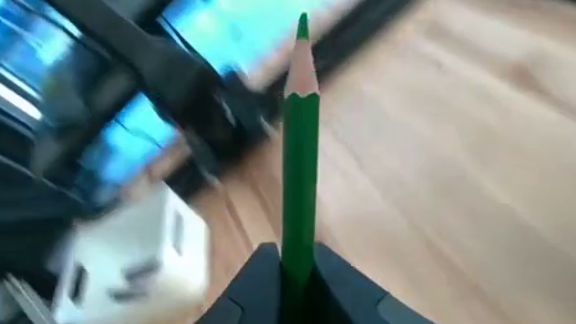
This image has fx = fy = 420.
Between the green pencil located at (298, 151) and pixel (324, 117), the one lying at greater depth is pixel (324, 117).
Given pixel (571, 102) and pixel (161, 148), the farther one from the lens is pixel (161, 148).
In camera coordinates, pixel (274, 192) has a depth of 512 mm.
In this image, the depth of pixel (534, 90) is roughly 398 mm.
